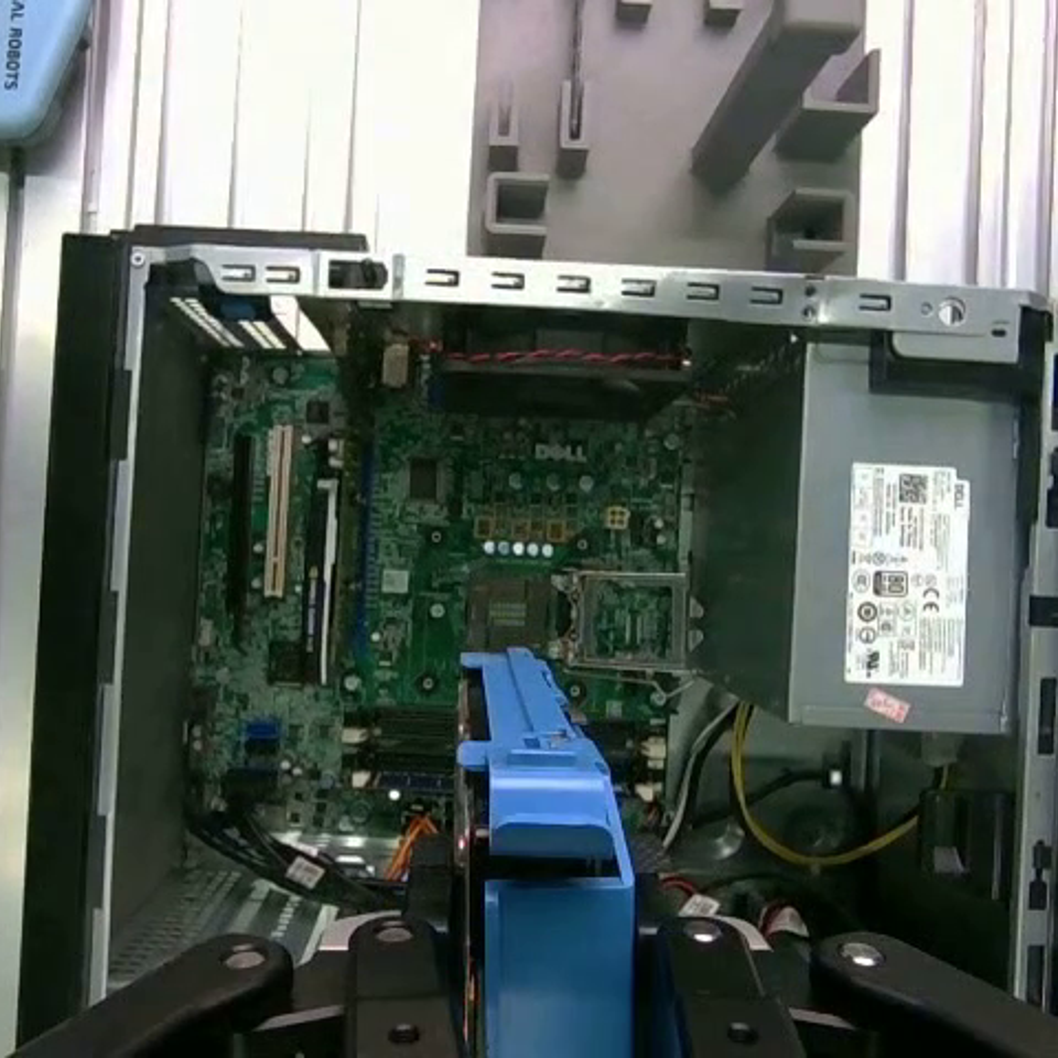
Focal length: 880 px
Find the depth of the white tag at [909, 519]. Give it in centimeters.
30.9 cm
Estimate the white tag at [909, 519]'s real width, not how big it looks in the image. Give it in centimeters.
4.2 cm
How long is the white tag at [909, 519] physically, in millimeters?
77 mm
